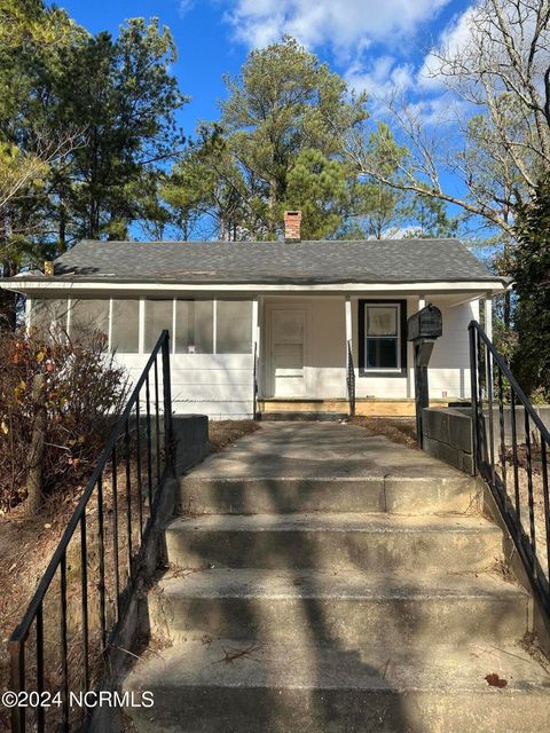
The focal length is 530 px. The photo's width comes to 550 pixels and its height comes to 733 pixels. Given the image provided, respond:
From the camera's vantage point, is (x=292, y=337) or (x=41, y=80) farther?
(x=41, y=80)

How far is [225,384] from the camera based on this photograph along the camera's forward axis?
9625 millimetres

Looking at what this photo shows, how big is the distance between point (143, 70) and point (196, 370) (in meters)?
13.5

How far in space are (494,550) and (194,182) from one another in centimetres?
1948

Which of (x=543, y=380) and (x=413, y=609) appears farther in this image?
(x=543, y=380)

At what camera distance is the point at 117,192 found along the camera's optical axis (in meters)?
17.5

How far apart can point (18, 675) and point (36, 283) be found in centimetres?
904

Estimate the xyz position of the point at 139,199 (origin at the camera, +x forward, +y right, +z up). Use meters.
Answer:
(18.06, -4.62, 5.67)

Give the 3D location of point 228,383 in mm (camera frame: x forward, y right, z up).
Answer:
(9625, -841, -301)

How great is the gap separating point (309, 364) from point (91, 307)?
457 centimetres

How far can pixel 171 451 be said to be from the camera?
3320 mm

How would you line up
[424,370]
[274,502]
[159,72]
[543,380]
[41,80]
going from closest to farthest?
[274,502] < [424,370] < [543,380] < [41,80] < [159,72]

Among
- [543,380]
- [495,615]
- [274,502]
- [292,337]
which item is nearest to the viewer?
[495,615]

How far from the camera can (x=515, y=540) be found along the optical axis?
2.69m

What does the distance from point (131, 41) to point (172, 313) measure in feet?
42.3

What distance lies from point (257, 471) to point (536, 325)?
13.0 feet

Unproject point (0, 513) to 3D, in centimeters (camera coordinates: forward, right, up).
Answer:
(312, -161, -86)

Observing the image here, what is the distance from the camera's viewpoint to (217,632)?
8.16 feet

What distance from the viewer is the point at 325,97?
914 inches

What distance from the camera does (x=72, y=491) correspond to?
10.5 ft

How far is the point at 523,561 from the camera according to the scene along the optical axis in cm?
260

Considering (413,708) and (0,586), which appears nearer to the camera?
(413,708)

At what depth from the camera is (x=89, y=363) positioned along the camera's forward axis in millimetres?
3527
